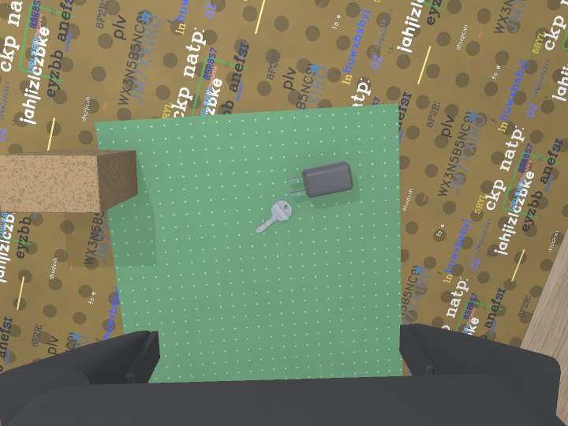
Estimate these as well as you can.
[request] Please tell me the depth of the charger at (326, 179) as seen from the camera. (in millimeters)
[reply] Roughly 395 mm
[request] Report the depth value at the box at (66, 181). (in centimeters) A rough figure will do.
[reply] Roughly 32 cm
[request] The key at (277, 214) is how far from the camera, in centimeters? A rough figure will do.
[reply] Roughly 42 cm
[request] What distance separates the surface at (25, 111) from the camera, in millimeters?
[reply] Roughly 401 mm
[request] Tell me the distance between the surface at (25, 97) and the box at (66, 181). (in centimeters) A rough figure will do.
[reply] Roughly 14 cm
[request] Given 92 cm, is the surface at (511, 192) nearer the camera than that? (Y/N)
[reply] Y
